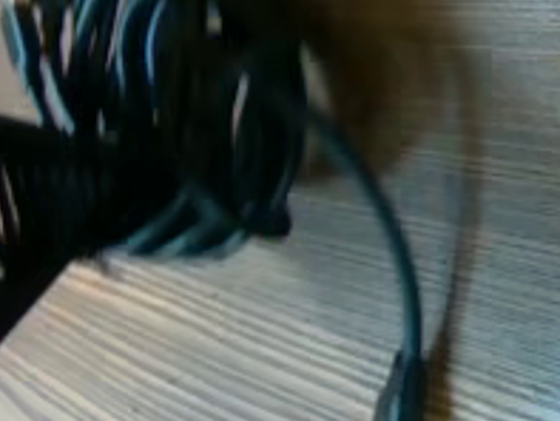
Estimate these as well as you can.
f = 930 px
What's the distance from my viewpoint to the spot at pixel x=146, y=21? [centimeters] Round it. 24 cm.
How far off is the spot at pixel x=416, y=123 from whoever took this picture? [centimeters] Round it. 25 cm.
Has the spot at pixel x=388, y=38 got more than 51 cm of space between it and the camera? No.
What's the distance from my viewpoint to the spot at pixel x=544, y=61? [centimeters] Round it. 21 cm.
What depth would a depth sensor at the camera report for the spot at pixel x=362, y=365? [centimeters] Round it. 29 cm.
